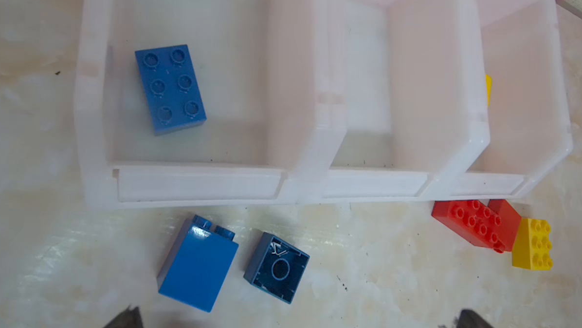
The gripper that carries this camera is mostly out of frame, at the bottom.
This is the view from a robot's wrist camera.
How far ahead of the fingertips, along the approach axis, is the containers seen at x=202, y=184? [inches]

Approx. 4 inches.

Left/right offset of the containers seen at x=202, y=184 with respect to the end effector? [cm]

Left 5 centimetres.

